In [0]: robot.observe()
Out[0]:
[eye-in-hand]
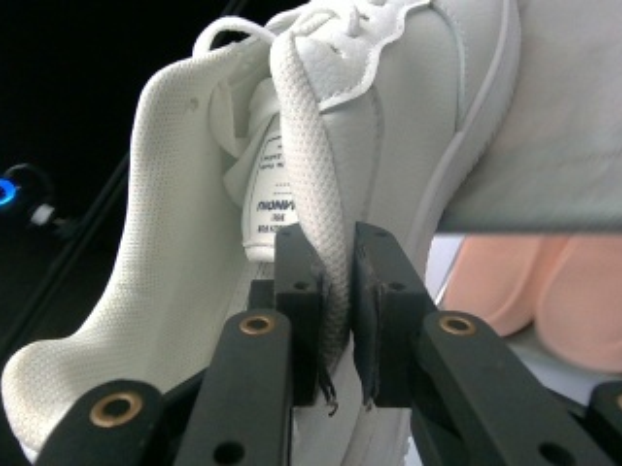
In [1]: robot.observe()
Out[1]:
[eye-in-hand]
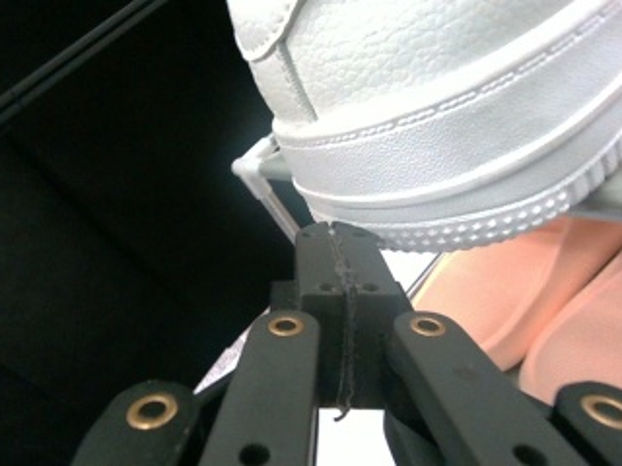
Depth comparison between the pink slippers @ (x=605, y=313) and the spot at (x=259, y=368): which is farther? the pink slippers @ (x=605, y=313)
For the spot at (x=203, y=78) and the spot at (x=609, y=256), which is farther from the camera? the spot at (x=203, y=78)
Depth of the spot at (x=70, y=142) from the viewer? about 91.5cm
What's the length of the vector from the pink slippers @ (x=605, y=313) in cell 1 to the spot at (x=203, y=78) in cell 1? about 100.4cm
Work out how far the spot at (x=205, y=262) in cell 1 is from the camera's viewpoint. about 116.1cm
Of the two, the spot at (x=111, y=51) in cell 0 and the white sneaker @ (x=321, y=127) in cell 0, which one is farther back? the spot at (x=111, y=51) in cell 0
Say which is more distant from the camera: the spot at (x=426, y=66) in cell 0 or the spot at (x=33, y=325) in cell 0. the spot at (x=33, y=325) in cell 0
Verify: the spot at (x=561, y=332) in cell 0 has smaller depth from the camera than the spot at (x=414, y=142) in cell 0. nope
